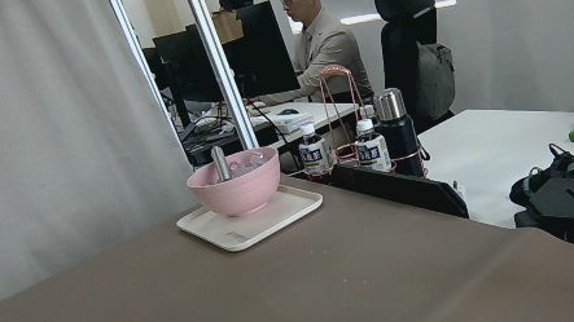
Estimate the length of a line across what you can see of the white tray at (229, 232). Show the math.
Actual size ≈ 26.9 cm
Edges: (196, 236), (322, 200)
Size in pixels = √((322 − 196)² + (236 − 200)²) = 131 px
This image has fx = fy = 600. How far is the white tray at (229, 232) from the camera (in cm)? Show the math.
Depth = focal length × actual size / size in pixels = 600 × 26.9 / 131 = 123.2 cm
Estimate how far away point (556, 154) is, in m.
1.087
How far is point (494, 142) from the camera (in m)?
1.528
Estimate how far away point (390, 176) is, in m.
1.093
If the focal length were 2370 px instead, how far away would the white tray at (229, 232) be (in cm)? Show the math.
Depth = focal length × actual size / size in pixels = 2370 × 26.9 / 131 = 486.7 cm
